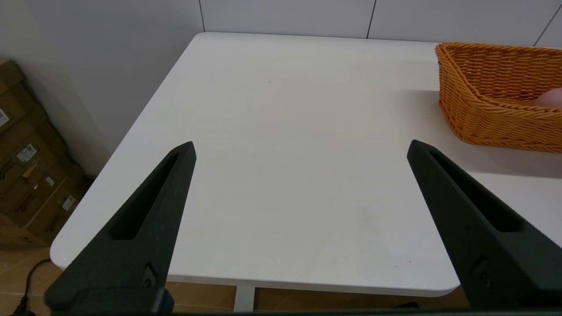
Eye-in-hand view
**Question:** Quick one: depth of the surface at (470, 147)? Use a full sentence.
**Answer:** The camera sees the surface at (470, 147) at a depth of 41.0 cm.

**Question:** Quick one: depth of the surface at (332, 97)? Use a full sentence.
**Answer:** The camera sees the surface at (332, 97) at a depth of 49.0 cm.

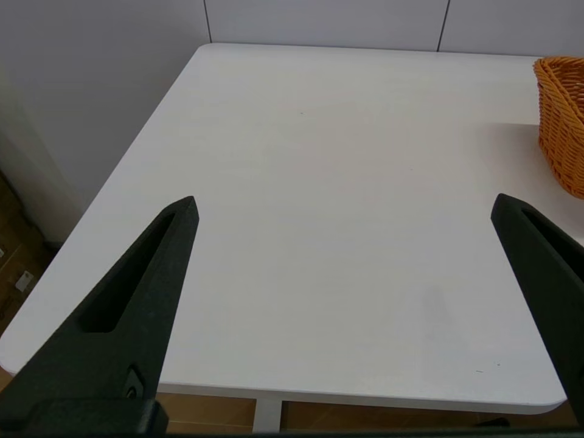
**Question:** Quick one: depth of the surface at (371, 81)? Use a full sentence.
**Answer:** The camera sees the surface at (371, 81) at a depth of 57.8 cm.

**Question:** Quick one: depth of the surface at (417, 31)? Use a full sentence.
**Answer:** The camera sees the surface at (417, 31) at a depth of 63.5 cm.

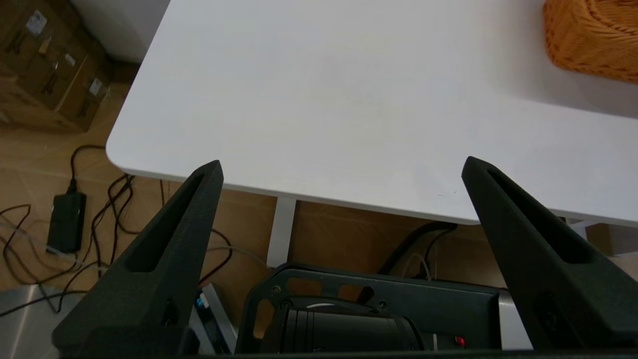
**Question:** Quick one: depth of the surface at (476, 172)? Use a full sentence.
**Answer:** The camera sees the surface at (476, 172) at a depth of 11.6 cm.

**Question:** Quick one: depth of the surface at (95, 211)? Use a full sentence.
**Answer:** The camera sees the surface at (95, 211) at a depth of 104.0 cm.

